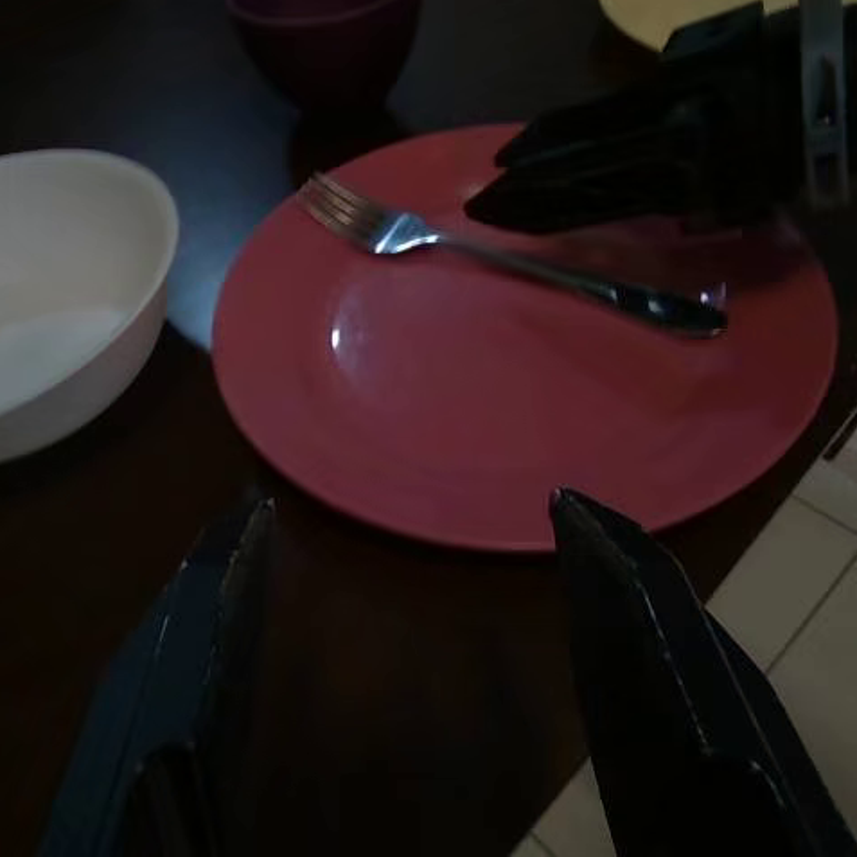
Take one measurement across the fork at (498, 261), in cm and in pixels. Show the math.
Actual span ≈ 16.8 cm
Edges: (300, 199), (720, 332)
Span in pixels = sqrt((720 - 300)^2 + (332 - 199)^2) = 441 px
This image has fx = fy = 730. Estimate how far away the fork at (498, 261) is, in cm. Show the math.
Depth = focal length * actual span / span in pixels = 730 * 16.8 / 441 = 27.8 cm
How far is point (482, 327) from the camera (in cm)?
26.2
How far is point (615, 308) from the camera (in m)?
0.254
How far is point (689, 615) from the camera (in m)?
0.078
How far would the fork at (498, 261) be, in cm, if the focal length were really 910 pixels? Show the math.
Depth = focal length * actual span / span in pixels = 910 * 16.8 / 441 = 34.7 cm
